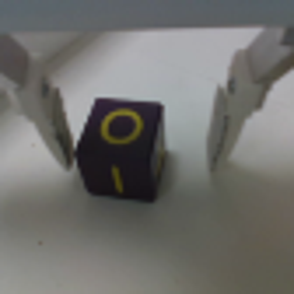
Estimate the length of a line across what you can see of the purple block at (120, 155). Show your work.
True span ~ 4.4 cm
Opposite edges: (120, 103), (120, 197)
Span in the image = 197 - 103 = 94 px
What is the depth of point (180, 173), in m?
0.186
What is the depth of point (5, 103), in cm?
22.3
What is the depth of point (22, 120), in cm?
21.7
